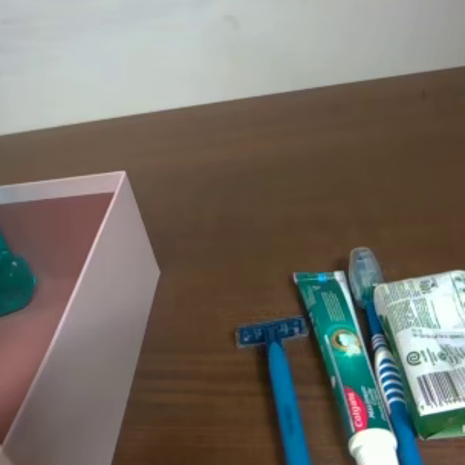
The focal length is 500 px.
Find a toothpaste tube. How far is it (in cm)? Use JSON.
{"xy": [372, 444], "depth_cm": 21.9}
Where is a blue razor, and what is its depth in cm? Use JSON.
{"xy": [266, 335], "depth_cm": 29.6}
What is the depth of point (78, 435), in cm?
22.8
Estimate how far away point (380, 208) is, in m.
0.39
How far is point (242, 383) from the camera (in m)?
0.28
